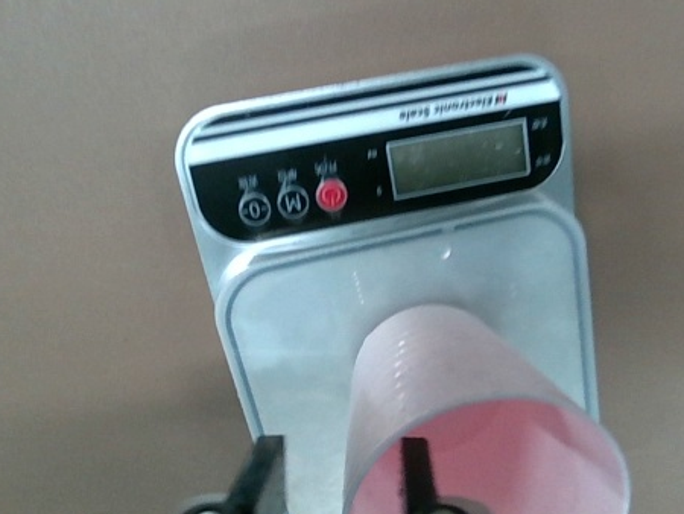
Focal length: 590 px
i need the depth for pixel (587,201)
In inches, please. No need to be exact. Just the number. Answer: 10
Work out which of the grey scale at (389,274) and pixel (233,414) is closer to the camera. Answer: grey scale at (389,274)
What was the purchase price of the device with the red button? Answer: The photo does not reveal this.
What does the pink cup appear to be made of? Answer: Most likely plastic.
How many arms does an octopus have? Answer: Eight arms.
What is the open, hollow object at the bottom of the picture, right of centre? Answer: A pink cup.
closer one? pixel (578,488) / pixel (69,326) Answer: pixel (578,488)
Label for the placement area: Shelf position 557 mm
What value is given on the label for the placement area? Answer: The label gives a value of 557 mm.
